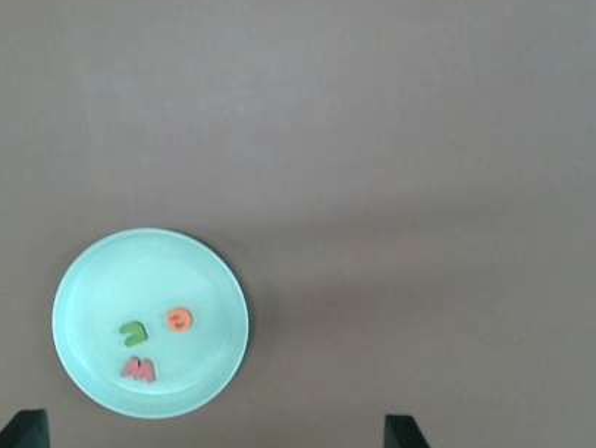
- What distance is pixel <143, 162> from the camera at, in mm?
- 566 mm
- Depth reading at pixel <66, 312>, in mm?
- 565 mm
- Measure how far pixel <184, 81> and pixel <203, 163> are from each other. Report lengths in mm.
- 84 mm
- I'd like the distance from the camera to pixel <203, 163>. Report lengths in mm.
- 571 mm
- Camera-to-pixel <84, 94> range, in mm?
- 553 mm
- Please tell me the depth of pixel <184, 81> as seen from the camera. Report lengths in mm.
- 558 mm
